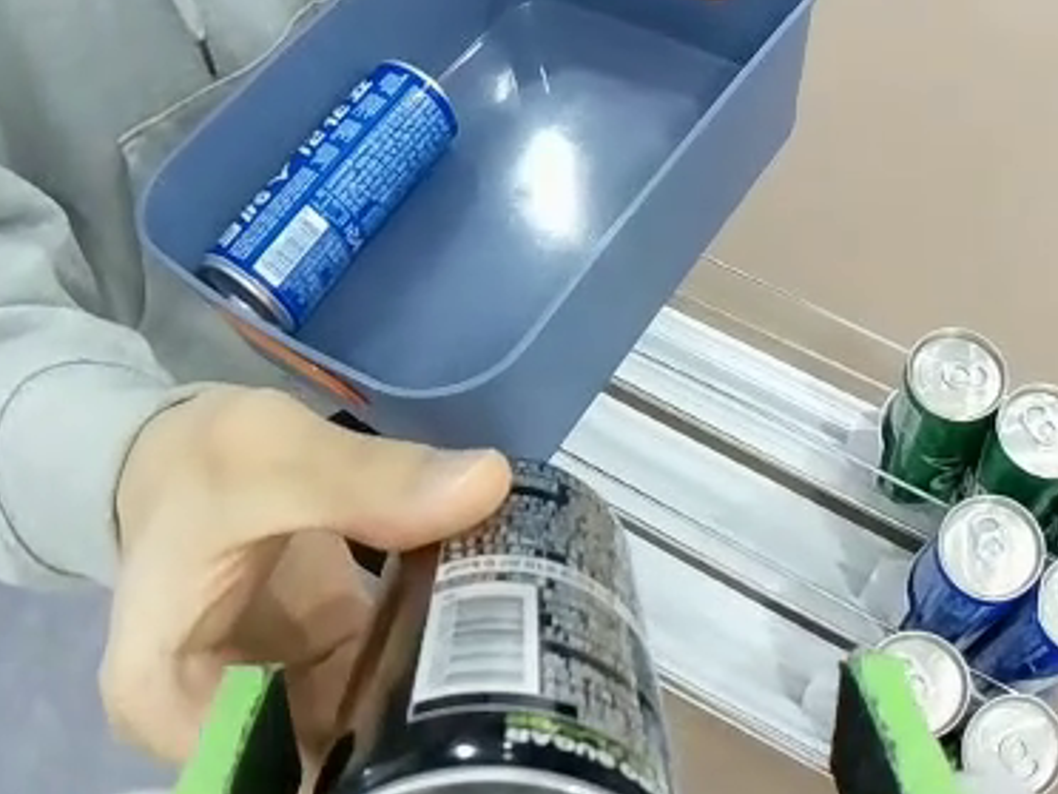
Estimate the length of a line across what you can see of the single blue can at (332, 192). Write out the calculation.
Actual span ≈ 5.2 cm
Edges: (290, 156), (377, 230)
Span in pixels = √((377 − 290)² + (230 − 156)²) = 114 px
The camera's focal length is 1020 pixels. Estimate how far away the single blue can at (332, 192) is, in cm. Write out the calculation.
Distance from the camera = focal length × actual span ÷ span in pixels = 1020 × 5.2 ÷ 114 = 46.5 cm
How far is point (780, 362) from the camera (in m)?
0.651
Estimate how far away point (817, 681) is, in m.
0.551
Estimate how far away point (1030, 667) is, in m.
0.454
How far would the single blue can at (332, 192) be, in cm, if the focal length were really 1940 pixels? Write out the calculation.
Distance from the camera = focal length × actual span ÷ span in pixels = 1940 × 5.2 ÷ 114 = 88.5 cm
